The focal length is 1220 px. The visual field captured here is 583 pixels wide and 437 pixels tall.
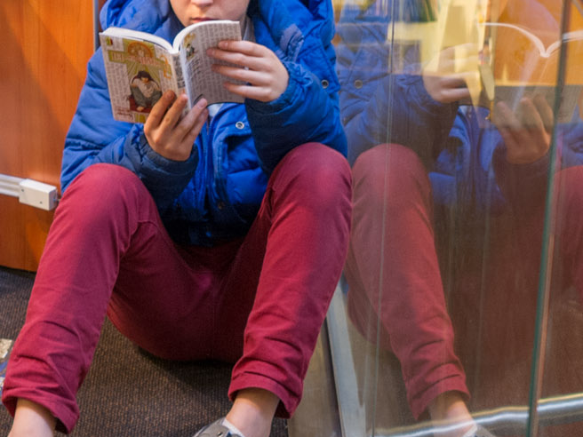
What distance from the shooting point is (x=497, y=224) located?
1153 millimetres

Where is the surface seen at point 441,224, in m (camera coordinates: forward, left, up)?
(1.40, -0.16, -0.01)

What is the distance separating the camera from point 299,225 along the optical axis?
2.07 m

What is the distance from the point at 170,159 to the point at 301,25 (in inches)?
16.0

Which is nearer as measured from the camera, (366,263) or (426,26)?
(426,26)

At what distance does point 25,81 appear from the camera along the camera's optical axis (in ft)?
9.05

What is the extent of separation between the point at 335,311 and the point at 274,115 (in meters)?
0.73

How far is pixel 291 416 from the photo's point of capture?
89.3 inches

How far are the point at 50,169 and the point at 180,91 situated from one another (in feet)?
2.96

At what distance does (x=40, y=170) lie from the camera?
2.84m

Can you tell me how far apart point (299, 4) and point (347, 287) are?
1.87 feet

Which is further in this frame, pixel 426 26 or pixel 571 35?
pixel 426 26

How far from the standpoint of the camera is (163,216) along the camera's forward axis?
7.64 feet

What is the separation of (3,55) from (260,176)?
79cm

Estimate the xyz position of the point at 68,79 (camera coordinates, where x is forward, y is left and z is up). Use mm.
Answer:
(2723, 503, 316)

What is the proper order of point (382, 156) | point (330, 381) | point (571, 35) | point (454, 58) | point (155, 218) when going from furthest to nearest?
point (330, 381)
point (155, 218)
point (382, 156)
point (454, 58)
point (571, 35)

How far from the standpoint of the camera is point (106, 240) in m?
2.08

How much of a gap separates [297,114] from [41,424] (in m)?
0.68

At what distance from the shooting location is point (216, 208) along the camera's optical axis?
2.35 metres

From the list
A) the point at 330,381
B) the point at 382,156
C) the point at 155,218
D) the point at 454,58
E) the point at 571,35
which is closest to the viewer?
the point at 571,35

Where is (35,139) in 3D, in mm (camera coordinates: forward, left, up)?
(2808, 597, 184)

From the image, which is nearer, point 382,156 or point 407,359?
point 407,359

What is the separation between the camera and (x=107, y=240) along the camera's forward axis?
2.08 metres
